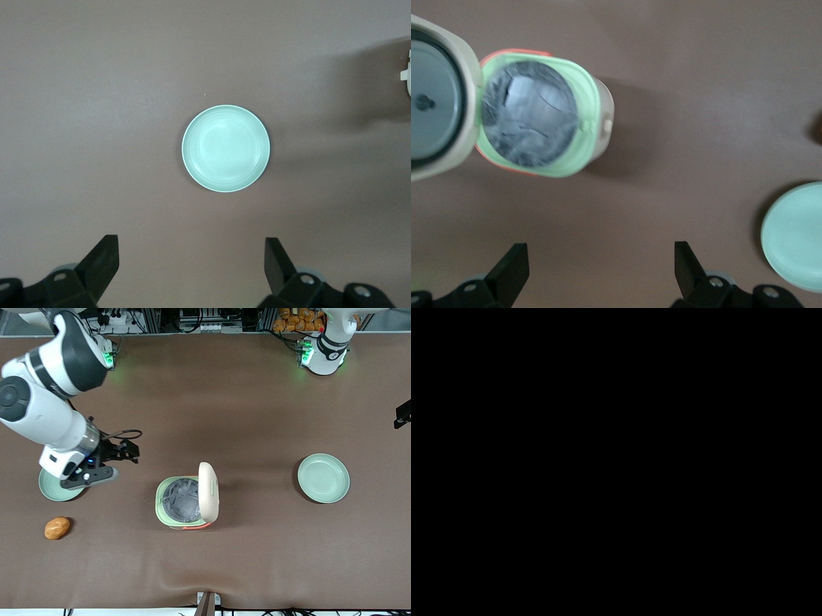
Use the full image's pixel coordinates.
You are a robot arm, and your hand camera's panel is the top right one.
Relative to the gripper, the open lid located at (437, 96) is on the left.
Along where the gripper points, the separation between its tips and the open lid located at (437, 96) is 12.4cm.
